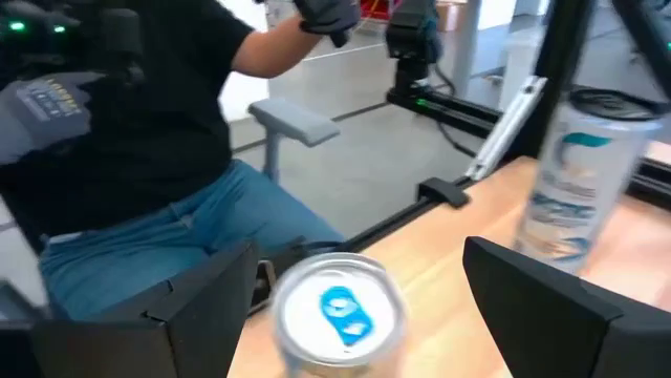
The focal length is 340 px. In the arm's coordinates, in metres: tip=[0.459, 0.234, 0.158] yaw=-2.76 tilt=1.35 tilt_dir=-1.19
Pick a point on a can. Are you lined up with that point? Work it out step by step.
Can: pixel (337, 310)
Going straight down, the gripper lands at: (361, 315)
Offset right in the picture ≈ -0.009 m
Offset up in the picture ≈ 0.004 m
Picture right, in the arm's axes = (cos(yaw), sin(yaw)) = (cos(-2.76), sin(-2.76)) = (-0.928, -0.372)
Picture up, in the arm's axes = (-sin(yaw), cos(yaw)) = (0.372, -0.928)
Move = offset right * picture right + offset up * picture up = -0.009 * (-0.928, -0.372) + 0.004 * (0.372, -0.928) = (0.010, 0.000) m
Target = tip + move = (0.459, 0.234) + (0.010, 0.000) = (0.469, 0.234) m
Distance to move = sqrt(0.010^2 + 0.000^2) = 0.010 m
Lined up (within 0.02 m)? 0.010 < 0.02, so yes
